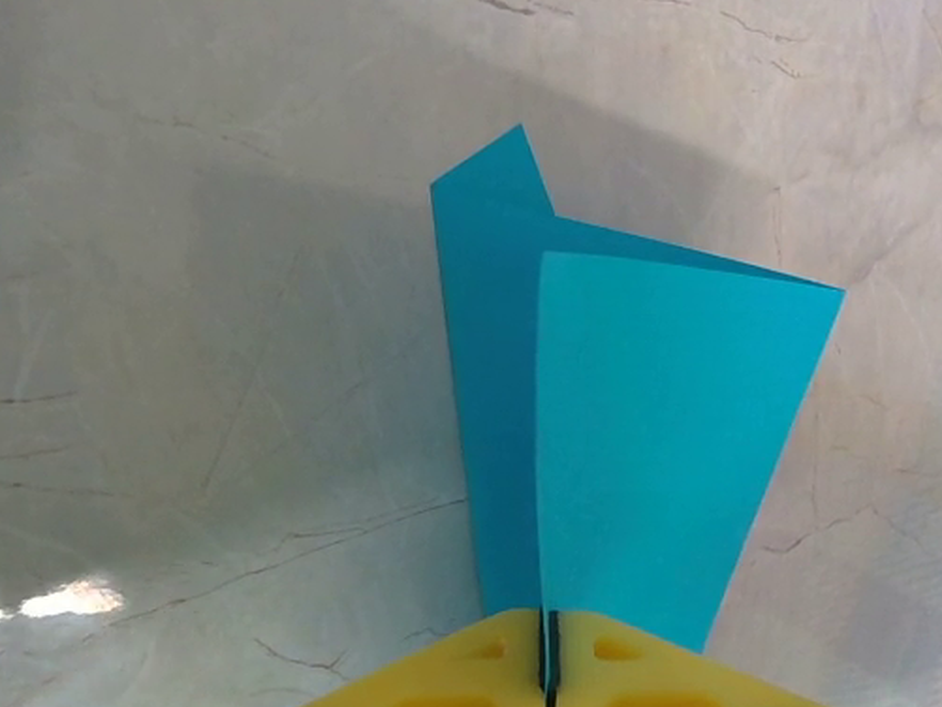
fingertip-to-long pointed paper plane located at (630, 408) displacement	16 mm to the right, 4 mm up, 56 mm forward
